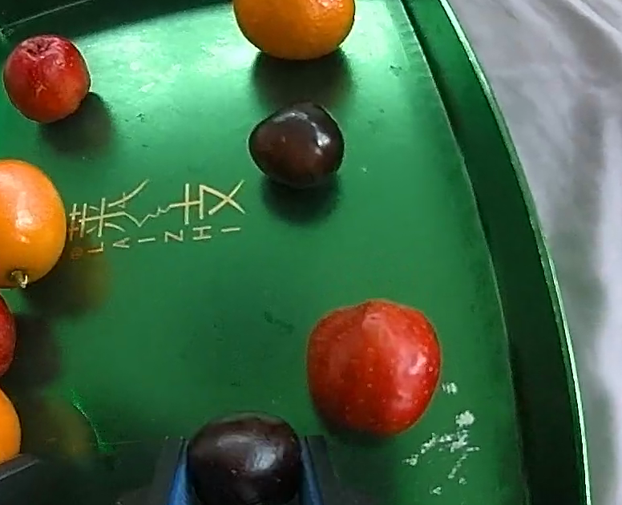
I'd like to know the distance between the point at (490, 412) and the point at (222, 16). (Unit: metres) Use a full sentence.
In the real scene, the point at (490, 412) and the point at (222, 16) are separated by 0.189 metres, point to point.
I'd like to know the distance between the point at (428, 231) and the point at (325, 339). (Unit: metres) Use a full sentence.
In the real scene, the point at (428, 231) and the point at (325, 339) are separated by 0.055 metres, point to point.
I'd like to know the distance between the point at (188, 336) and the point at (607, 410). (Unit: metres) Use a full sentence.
In the real scene, the point at (188, 336) and the point at (607, 410) are separated by 0.126 metres, point to point.
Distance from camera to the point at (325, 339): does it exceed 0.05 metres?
Yep.
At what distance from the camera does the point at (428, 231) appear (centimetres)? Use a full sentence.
In this image, the depth of the point at (428, 231) is roughly 15.1 centimetres.
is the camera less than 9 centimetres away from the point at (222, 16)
Nope.
